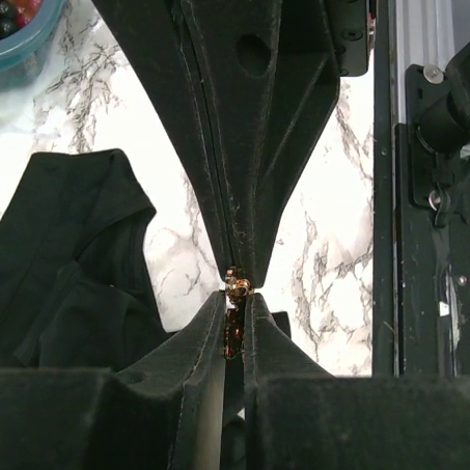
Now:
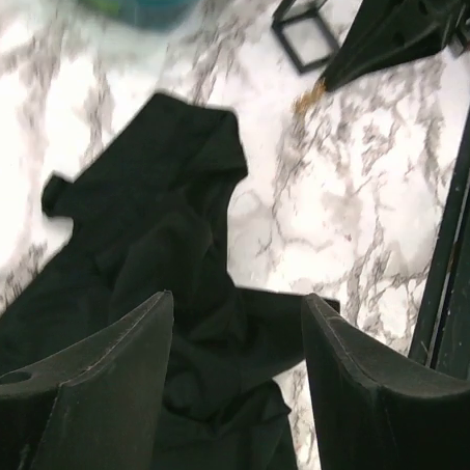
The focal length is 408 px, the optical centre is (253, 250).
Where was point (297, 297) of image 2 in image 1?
hidden
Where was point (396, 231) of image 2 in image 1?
[329, 220]
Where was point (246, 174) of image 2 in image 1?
[154, 212]
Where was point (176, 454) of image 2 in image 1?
out of view
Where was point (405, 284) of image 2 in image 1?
[351, 271]
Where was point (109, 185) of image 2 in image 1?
[8, 271]
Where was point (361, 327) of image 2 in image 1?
[316, 329]
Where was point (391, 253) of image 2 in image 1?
[329, 244]
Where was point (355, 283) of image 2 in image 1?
[299, 287]
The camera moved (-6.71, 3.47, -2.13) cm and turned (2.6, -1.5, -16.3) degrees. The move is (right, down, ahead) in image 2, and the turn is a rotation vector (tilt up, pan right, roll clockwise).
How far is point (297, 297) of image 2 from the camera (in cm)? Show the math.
Same point in image 1: hidden, so can't triangulate
Estimated depth ≈ 40.9 cm
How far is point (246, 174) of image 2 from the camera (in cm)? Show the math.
Same point in image 1: (154, 212)
Lens distortion: small
Corrected for the turn = (154, 212) rotated by (-2.6, 1.5, 16.3) degrees = (177, 206)
Parallax in x = 177 - 246 = -69 px
Pixels from centre = 177 - 253 = -76 px
Depth = (focal length * move right - pixels from centre * move ahead) / parallax = (408 * (-6.71) - (-76) * (-2.13)) / (-69) = (-2737.68 - 161.88) / (-69) = -2899.56 / (-69) = 42.0 cm
